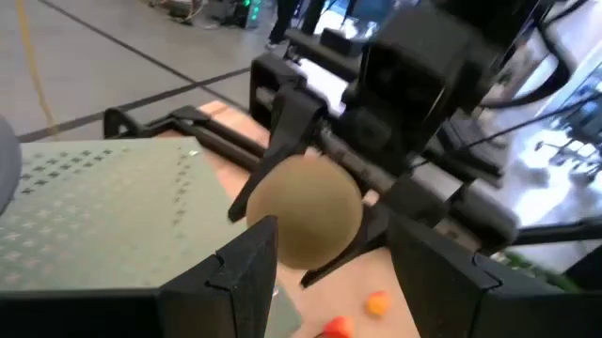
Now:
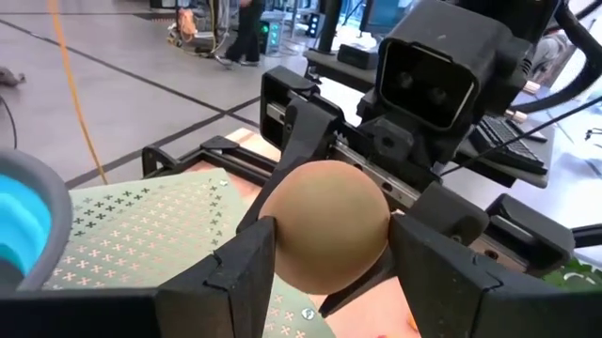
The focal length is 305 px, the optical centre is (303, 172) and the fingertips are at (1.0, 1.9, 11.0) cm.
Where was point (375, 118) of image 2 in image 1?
[358, 109]
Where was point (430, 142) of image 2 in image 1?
[406, 134]
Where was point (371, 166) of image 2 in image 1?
[353, 152]
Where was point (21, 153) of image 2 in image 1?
out of view
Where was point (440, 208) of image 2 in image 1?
[412, 197]
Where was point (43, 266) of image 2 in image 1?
out of view
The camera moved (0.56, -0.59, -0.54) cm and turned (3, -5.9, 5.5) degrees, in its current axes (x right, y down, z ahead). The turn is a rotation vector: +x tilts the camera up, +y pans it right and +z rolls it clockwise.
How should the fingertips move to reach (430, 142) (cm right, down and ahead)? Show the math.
Same point in image 1: (406, 134)
Lens distortion: small
With the camera's turn undone = (406, 134) rotated by (-3, 5.9, -5.5) degrees = (438, 137)
Parallax in x = 438 - 430 = 8 px, too small to triangulate
Depth ≈ 16.4 cm
Right of the camera = (x - centre x) * depth / focal length = (430 - 303) * 16.4 / 305 = 6.8 cm
Down from the camera = (y - centre y) * depth / focal length = (142 - 172) * 16.4 / 305 = -1.6 cm
Offset = (right, down, depth) - fingertips = (6.8, -1.6, 16.4) - (1.0, 1.9, 11.0) = (5.8, -3.5, 5.4) cm
Would the fingertips close on that exact spot? no
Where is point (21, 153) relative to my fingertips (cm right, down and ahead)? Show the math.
Same point in image 1: out of view, so can't triangulate
Depth ≈ 19.1 cm
Right of the camera ≈ -17.9 cm
Down from the camera ≈ -1.2 cm
Offset = (right, down, depth) - fingertips = (-17.9, -1.2, 19.1) - (1.0, 1.9, 11.0) = (-18.9, -3.1, 8.1) cm
Would the fingertips close on that exact spot? no
